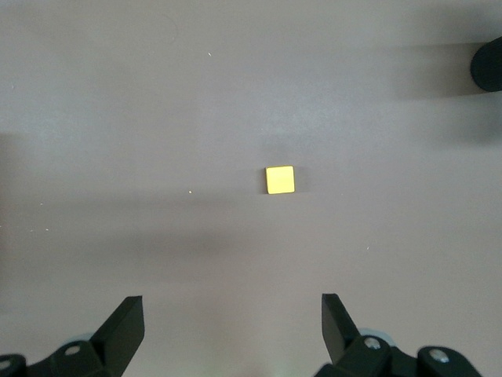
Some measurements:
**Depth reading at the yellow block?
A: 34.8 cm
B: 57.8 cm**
B

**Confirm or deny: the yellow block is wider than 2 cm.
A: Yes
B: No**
A

